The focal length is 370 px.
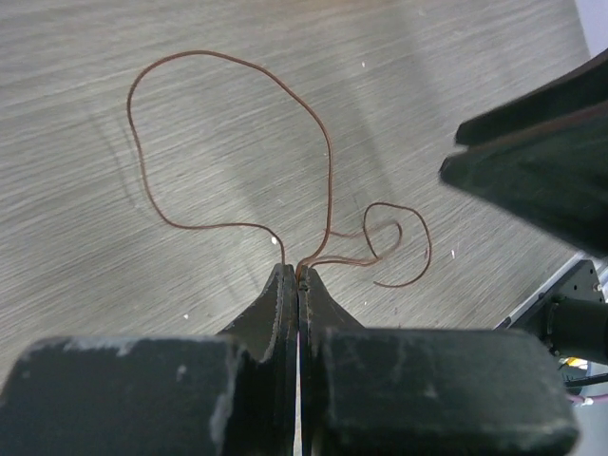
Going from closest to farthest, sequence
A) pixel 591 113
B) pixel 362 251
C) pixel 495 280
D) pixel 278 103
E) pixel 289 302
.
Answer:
1. pixel 289 302
2. pixel 591 113
3. pixel 278 103
4. pixel 362 251
5. pixel 495 280

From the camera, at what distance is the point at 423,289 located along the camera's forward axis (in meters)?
0.338

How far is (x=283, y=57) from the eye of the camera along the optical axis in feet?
0.932

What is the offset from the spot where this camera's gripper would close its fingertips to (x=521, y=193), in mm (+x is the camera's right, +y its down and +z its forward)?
(98, -34, 13)

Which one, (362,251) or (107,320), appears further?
(362,251)

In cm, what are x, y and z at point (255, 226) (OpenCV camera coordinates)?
(-3.6, -0.3, 26.8)

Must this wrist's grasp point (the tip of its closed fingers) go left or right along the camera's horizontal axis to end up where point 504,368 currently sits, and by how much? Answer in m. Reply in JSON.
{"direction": "right", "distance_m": 0.021}

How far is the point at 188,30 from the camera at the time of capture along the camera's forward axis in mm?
252

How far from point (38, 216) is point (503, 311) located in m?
0.413

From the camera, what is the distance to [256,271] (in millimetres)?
268

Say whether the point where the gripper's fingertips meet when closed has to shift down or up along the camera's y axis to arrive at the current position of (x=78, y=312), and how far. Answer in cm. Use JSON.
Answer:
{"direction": "down", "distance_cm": 3.0}

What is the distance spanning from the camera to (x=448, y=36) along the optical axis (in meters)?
0.368

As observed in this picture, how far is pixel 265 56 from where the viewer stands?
0.278 metres

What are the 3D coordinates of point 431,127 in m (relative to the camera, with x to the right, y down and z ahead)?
(0.120, -0.097, 0.351)

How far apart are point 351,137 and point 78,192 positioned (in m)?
0.203

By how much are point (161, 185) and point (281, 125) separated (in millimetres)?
99

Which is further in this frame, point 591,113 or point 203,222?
point 203,222

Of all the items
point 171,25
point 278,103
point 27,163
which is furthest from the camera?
point 278,103

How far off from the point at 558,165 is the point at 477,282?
0.244 meters

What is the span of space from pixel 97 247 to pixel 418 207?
25.9 cm

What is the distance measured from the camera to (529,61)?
0.427 metres

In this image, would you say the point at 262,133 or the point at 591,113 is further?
the point at 262,133

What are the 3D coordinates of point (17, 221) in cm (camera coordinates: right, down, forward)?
(-16.0, -0.5, 20.6)

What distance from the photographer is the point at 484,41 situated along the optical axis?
0.391 m

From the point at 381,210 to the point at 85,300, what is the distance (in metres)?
0.228

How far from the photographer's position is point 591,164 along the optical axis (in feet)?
0.476

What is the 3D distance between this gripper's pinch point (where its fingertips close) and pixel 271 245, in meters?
0.126
